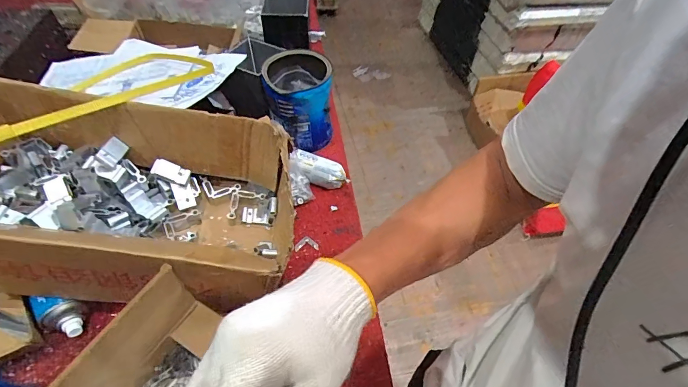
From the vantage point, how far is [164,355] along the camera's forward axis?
17.72 inches

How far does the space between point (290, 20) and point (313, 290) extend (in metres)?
0.588

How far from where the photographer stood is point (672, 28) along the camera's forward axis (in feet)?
0.617

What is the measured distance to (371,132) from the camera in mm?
1633

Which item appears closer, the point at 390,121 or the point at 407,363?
the point at 407,363

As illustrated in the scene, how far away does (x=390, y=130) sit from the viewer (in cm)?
165.4

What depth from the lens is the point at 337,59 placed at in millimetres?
1616

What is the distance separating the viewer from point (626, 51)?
21.7cm

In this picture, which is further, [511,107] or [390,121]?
[390,121]

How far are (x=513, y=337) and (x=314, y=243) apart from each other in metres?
0.337

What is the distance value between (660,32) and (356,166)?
1.370 m

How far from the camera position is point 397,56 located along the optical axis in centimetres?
171.3

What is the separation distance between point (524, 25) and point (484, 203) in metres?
1.302

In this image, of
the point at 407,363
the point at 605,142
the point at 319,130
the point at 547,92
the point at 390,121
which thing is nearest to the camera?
the point at 605,142

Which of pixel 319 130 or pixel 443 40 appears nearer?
pixel 319 130

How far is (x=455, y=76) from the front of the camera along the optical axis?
1.746 metres

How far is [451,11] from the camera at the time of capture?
1724 mm

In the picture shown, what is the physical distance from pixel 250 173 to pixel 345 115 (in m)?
1.082

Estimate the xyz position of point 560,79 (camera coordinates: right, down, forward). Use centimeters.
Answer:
(16.6, -8.8, 28.3)

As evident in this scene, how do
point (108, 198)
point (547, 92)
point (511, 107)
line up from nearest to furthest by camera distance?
point (547, 92) < point (108, 198) < point (511, 107)

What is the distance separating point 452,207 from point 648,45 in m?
0.194

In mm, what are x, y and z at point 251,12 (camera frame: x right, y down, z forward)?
(-198, -385, 788)

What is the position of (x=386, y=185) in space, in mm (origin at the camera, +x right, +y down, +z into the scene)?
(179, -33, 1562)
